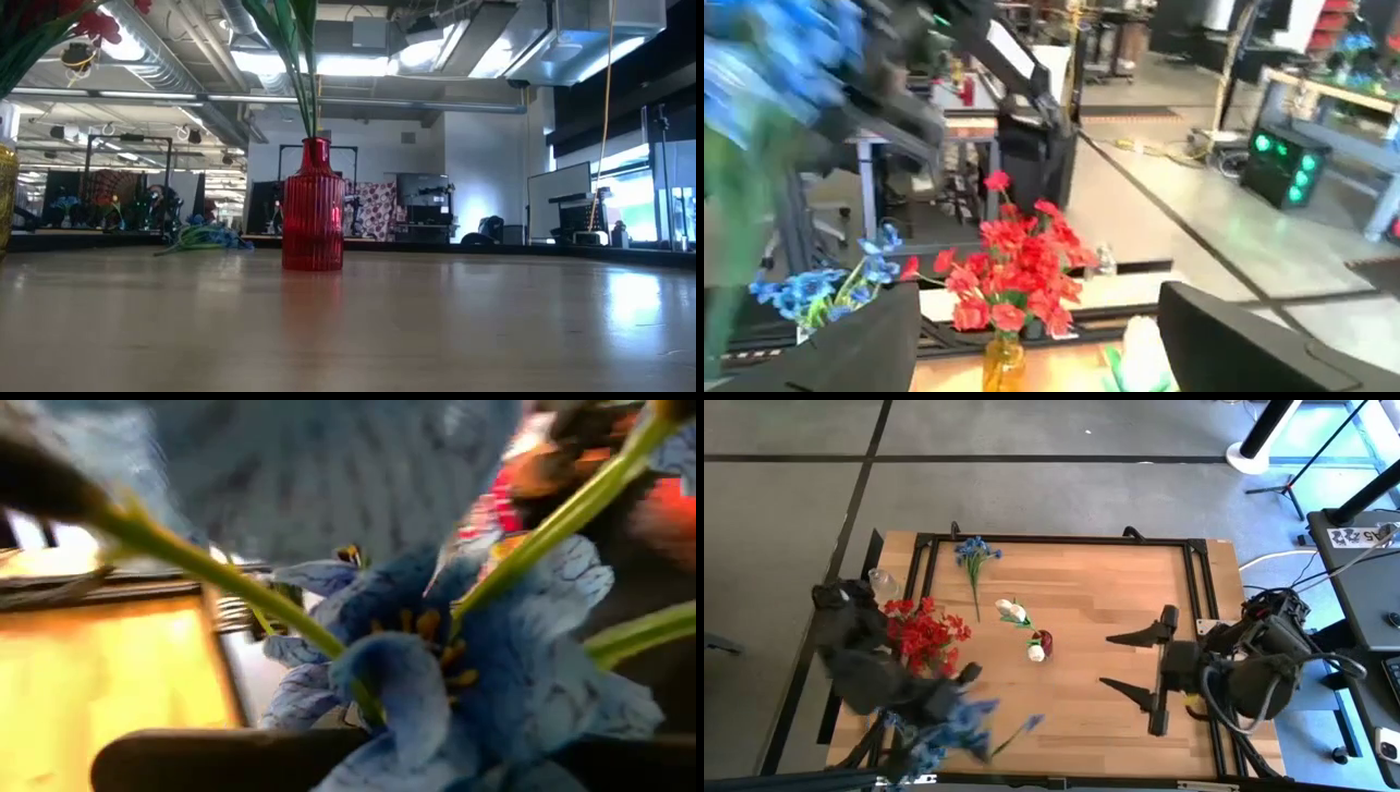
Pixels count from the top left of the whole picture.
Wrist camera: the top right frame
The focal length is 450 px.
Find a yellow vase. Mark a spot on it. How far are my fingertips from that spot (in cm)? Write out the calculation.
Where the fingertips would meet: pixel (1035, 305), depth ≈ 10.9 cm
Yellow vase: pixel (1001, 368), depth ≈ 65.3 cm
Forward = object depth − fingertip depth = 65.3 − 10.9 = 54.4 cm
Right of the fingertips ≈ 0.3 cm
Down from the fingertips ≈ 18.5 cm
Straight-line distance = √(forward² + right² + down²) = √(54.4² + 0.3² + 18.5²) = 57.5 cm
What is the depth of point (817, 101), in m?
0.258
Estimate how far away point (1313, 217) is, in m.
3.260
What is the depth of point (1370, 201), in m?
3.387
